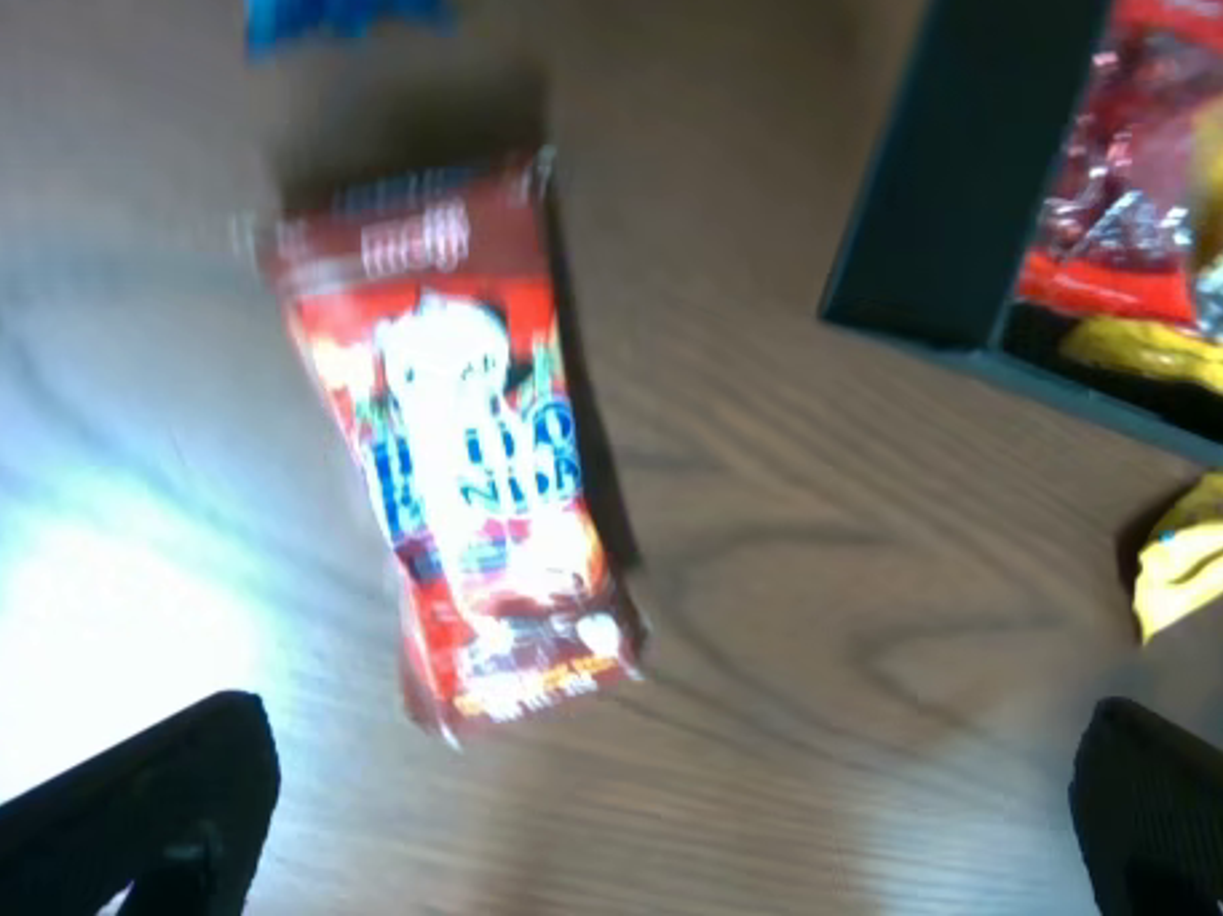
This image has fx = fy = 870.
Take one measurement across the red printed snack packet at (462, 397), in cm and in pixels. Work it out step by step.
Actual size ≈ 14.8 cm
Opposite edges: (392, 180), (561, 700)
Apparent size = √((561 − 392)² + (700 − 180)²) = 547 px
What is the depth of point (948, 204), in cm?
26.2
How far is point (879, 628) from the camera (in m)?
0.345
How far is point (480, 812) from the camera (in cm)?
29.8
